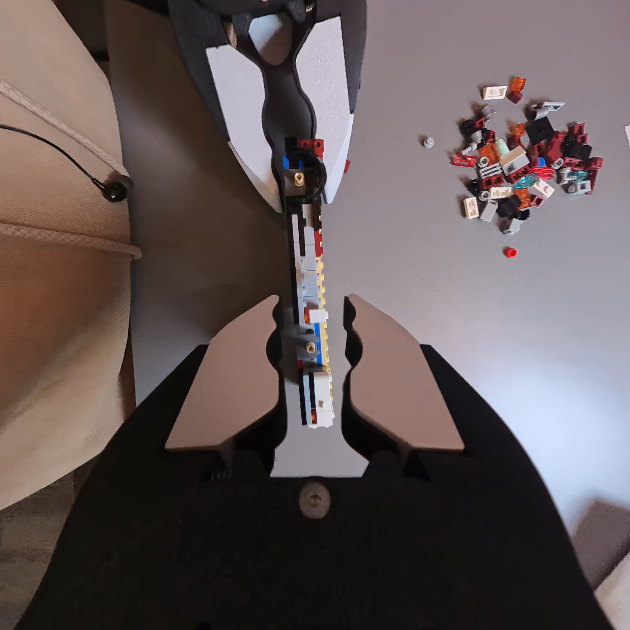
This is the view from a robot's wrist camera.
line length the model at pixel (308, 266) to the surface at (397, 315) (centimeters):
10
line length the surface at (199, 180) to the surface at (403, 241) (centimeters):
18
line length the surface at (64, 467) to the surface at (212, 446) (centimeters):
26
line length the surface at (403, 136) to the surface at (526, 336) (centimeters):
20
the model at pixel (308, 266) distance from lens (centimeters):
16
